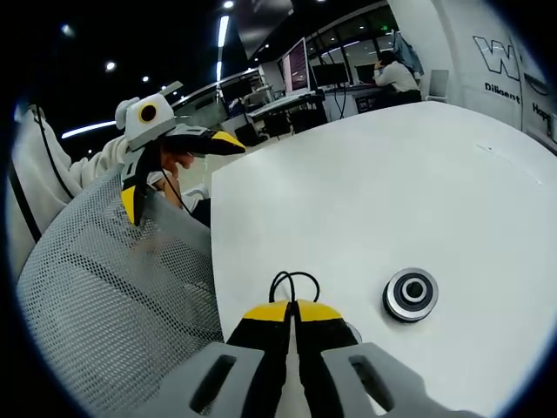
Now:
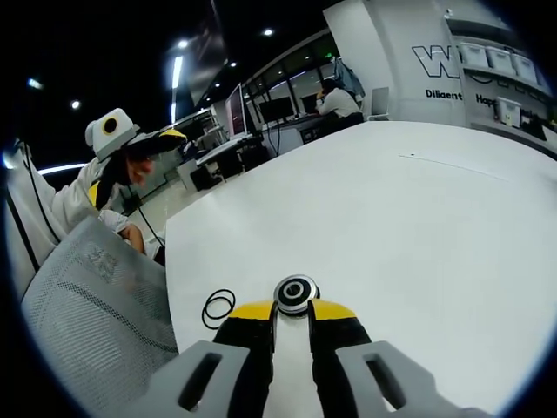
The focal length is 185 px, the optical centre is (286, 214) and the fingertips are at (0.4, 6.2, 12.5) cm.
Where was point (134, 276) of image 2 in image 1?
[165, 236]
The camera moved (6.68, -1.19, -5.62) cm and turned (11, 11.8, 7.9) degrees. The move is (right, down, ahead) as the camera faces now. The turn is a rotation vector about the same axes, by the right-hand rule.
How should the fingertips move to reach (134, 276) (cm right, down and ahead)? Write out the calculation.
In image 1: (165, 236)
Lens distortion: too large to triangulate
Depth ≈ 21.3 cm
Right of the camera ≈ -24.8 cm
Down from the camera ≈ 10.2 cm
Offset = (right, down, depth) − fingertips = (-24.8, 10.2, 21.3) − (0.4, 6.2, 12.5) = (-25.2, 4.0, 8.8) cm
Would closing now pinch that exact spot? no
